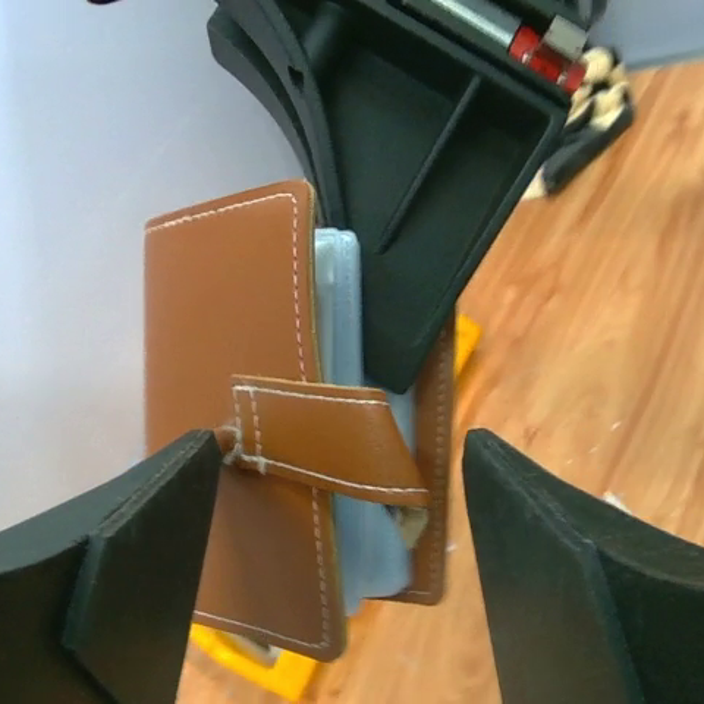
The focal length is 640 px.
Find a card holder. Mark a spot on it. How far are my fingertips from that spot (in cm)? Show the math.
Where the fingertips would meet: at (335, 437), depth ~ 14.9 cm
Card holder: at (307, 433), depth ~ 13.1 cm
Ahead = object depth - fingertip depth = 13.1 - 14.9 = -1.8 cm
Right of the fingertips ~ -0.6 cm
Down from the fingertips ~ -0.3 cm
Total distance = sqrt(ahead**2 + right**2 + down**2) = sqrt((-1.8)**2 + (-0.6)**2 + (-0.3)**2) = 1.9 cm
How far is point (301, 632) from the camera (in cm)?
14.3
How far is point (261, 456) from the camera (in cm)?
13.6
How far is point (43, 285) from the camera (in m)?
0.744
